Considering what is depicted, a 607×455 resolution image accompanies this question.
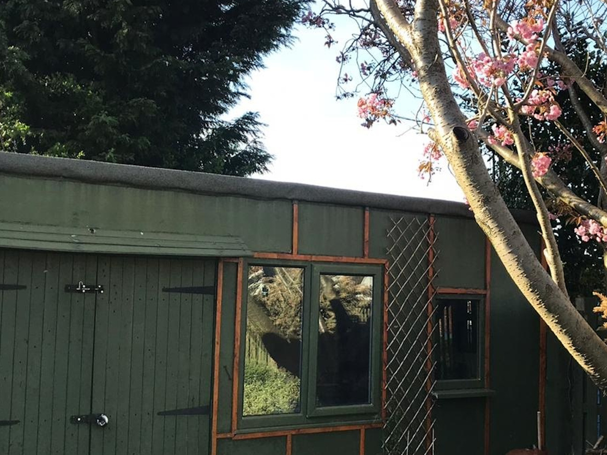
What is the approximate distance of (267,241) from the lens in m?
5.67

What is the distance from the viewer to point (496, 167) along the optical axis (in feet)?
25.9

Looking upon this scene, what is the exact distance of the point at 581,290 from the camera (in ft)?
24.9

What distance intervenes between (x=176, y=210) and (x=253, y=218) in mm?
577

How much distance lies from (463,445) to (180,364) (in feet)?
8.68

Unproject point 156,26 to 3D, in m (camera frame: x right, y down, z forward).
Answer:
(-2.18, -3.00, 11.83)

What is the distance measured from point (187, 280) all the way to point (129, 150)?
19.0ft

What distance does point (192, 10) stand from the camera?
12097mm

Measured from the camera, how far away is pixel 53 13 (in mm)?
10936

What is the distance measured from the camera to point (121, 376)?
16.6 ft

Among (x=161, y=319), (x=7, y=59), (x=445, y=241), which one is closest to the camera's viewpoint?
(x=161, y=319)

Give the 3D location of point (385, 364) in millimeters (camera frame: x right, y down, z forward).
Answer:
(661, 1097, 6084)

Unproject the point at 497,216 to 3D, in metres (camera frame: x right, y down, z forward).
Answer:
(1.07, -0.06, 4.19)

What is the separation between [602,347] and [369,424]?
6.83 ft

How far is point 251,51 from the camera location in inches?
484

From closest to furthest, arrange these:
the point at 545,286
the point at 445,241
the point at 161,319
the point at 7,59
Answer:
the point at 545,286
the point at 161,319
the point at 445,241
the point at 7,59

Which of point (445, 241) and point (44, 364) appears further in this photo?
point (445, 241)

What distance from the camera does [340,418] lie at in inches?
230

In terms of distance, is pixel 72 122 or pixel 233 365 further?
pixel 72 122

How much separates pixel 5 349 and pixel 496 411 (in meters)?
4.06

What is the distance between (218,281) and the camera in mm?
5455

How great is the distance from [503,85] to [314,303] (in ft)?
7.00
